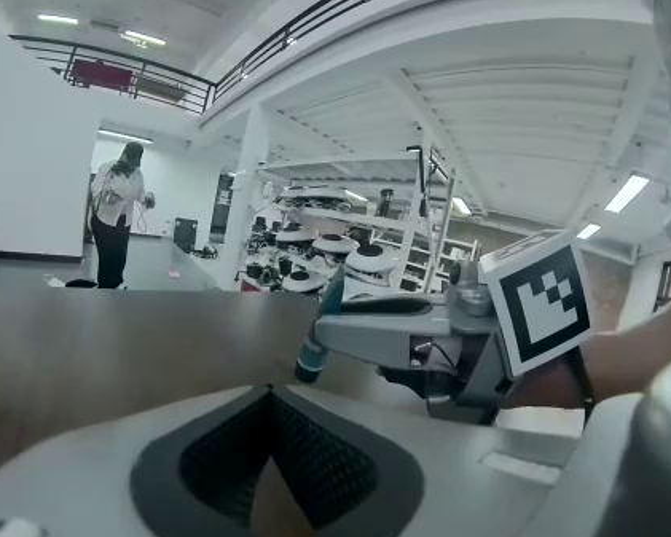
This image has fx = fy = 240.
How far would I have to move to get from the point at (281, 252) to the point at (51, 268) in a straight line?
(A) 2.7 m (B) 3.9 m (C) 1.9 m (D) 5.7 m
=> A
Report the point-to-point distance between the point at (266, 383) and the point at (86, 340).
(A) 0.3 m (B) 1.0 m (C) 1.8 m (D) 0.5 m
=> A
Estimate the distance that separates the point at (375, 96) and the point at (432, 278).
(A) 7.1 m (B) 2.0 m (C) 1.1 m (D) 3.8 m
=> B
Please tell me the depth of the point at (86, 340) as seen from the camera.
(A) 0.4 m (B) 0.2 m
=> B
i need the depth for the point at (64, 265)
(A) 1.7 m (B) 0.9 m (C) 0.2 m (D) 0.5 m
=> A
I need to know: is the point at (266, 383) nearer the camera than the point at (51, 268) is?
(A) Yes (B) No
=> A
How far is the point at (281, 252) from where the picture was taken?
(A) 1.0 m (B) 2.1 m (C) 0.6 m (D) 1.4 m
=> B
